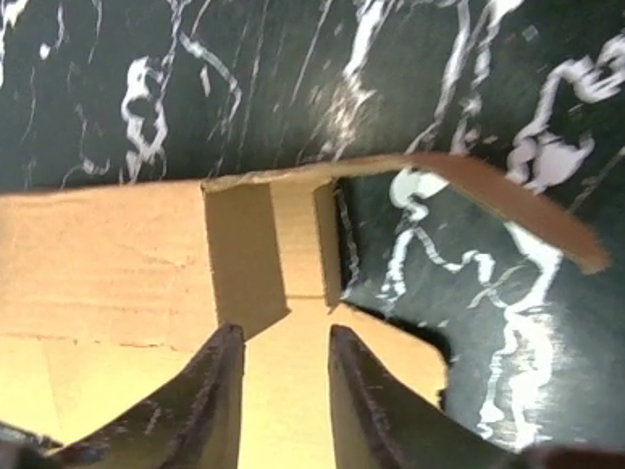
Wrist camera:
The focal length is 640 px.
**How far apart are the jaw tips and the cardboard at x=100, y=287? Round it.**
Estimated at 8 cm.

